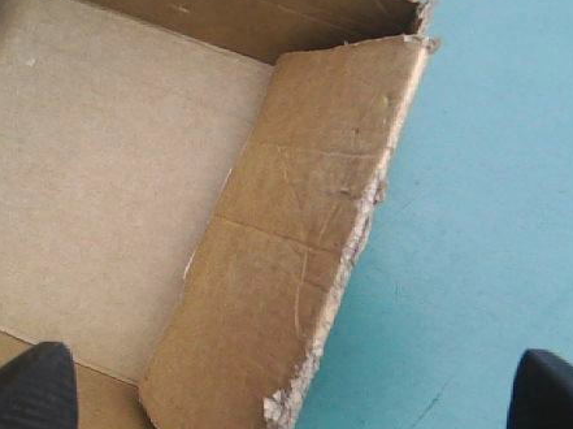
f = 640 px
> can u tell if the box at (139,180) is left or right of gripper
Left
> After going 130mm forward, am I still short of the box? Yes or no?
Yes
